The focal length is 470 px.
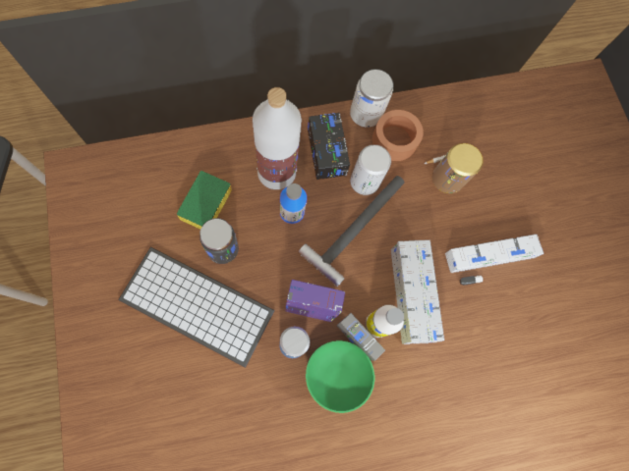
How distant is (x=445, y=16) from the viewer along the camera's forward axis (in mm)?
1229

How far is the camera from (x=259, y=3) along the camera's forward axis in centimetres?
103.3

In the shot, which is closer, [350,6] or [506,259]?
[506,259]

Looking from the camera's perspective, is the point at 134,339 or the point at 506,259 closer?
the point at 134,339

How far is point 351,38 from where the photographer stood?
4.019 feet

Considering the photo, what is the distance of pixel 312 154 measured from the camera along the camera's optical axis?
109.4 cm

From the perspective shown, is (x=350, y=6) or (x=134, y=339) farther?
(x=350, y=6)

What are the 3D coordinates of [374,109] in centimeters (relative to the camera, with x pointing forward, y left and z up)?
(104.7, -13.1, 27.7)

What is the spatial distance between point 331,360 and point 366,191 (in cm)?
37.2

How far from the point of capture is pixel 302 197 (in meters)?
0.952

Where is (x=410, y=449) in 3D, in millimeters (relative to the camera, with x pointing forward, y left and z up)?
(938, -186, -419)

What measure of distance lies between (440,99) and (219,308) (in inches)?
28.32

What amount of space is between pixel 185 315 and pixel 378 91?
2.039 feet

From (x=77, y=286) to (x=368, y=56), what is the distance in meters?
0.950

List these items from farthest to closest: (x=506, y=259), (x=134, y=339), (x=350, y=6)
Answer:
(x=350, y=6)
(x=506, y=259)
(x=134, y=339)

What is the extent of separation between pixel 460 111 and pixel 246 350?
74.9 centimetres

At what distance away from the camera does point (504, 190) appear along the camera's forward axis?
3.637ft

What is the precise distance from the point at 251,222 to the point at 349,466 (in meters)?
0.534

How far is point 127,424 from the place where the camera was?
2.974 feet

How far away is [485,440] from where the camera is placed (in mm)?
955

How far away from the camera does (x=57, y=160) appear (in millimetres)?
1046

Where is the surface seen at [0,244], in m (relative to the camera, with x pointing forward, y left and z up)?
(1.643, 1.142, -0.034)

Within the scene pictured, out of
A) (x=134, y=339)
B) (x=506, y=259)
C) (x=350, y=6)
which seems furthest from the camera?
(x=350, y=6)
